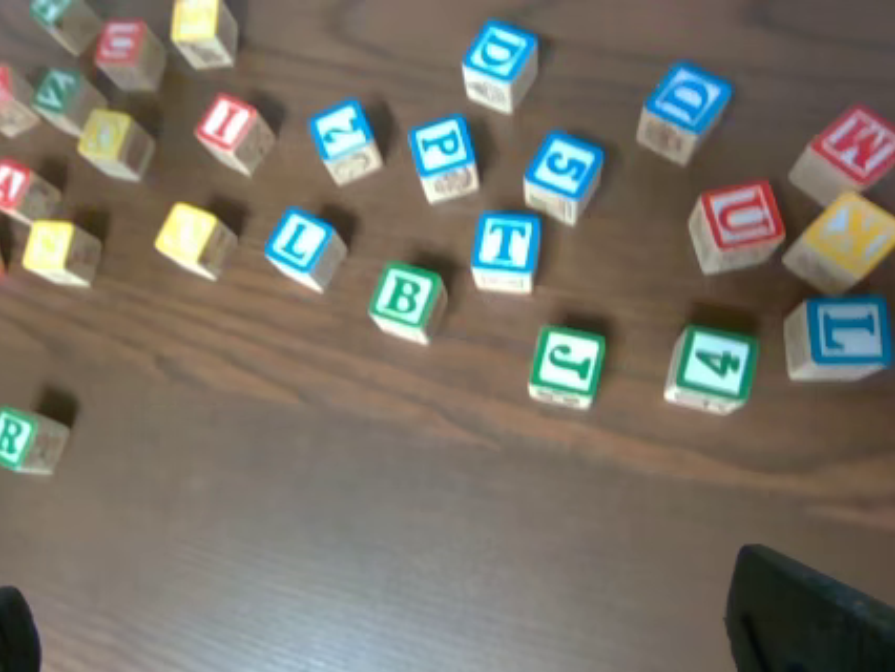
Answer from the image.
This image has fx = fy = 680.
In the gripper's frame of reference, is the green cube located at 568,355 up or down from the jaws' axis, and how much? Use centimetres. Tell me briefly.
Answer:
The gripper should go 5.3 cm down.
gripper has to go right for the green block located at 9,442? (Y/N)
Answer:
N
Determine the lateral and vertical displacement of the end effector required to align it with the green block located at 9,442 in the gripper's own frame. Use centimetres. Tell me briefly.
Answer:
The gripper should go 20.1 cm left and 12.5 cm down.
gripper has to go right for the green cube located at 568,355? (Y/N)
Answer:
Y
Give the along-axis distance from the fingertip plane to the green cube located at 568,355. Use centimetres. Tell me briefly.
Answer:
22.1 cm ahead.
